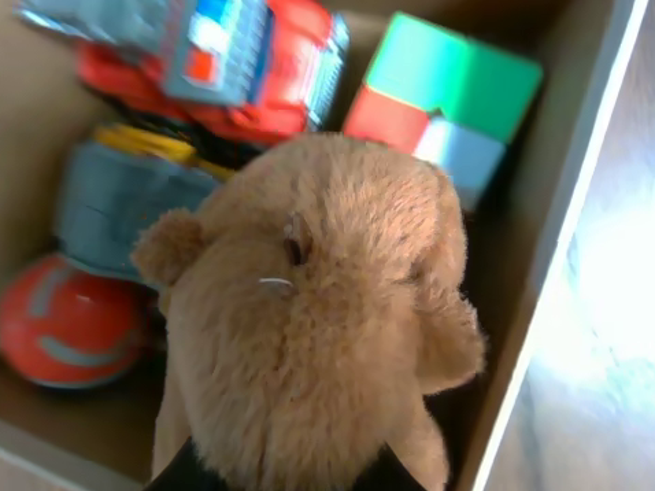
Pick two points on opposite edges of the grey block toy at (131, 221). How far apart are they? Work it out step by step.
Actual span ≈ 4.4 cm
Edge pixels: (117, 277), (148, 156)
Span in pixels = √((148 - 117)² + (277 - 156)²) = 125 px
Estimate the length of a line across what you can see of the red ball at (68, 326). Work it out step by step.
Actual span ≈ 5.6 cm
Edge pixels: (2, 301), (140, 355)
Span in pixels = √((140 - 2)² + (355 - 301)²) = 148 px
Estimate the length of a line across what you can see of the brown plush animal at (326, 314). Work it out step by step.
Actual span ≈ 5.4 cm
Edge pixels: (165, 314), (474, 314)
Span in pixels = 474 - 165 = 309 px
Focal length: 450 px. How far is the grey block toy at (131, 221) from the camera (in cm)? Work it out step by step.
Depth = focal length · actual span / span in pixels = 450 · 4.4 / 125 = 15.8 cm
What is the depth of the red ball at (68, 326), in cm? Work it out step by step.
Depth = focal length · actual span / span in pixels = 450 · 5.6 / 148 = 17.0 cm
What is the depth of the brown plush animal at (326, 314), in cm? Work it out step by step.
Depth = focal length · actual span / span in pixels = 450 · 5.4 / 309 = 7.9 cm
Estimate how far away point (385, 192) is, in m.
0.083
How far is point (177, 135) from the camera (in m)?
0.193
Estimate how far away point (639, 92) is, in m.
0.172
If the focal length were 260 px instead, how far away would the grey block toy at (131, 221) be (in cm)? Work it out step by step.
Depth = focal length · actual span / span in pixels = 260 · 4.4 / 125 = 9.2 cm
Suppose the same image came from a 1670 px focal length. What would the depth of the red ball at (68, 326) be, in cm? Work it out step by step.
Depth = focal length · actual span / span in pixels = 1670 · 5.6 / 148 = 63.2 cm
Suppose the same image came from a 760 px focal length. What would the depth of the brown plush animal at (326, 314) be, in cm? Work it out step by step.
Depth = focal length · actual span / span in pixels = 760 · 5.4 / 309 = 13.3 cm
